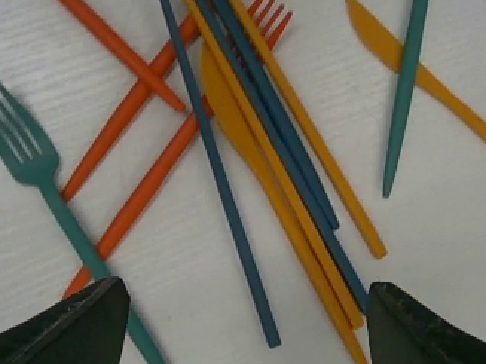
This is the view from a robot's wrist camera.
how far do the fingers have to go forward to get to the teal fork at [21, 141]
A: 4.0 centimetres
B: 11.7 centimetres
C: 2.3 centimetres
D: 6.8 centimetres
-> B
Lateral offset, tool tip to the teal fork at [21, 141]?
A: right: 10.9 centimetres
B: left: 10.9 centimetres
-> B
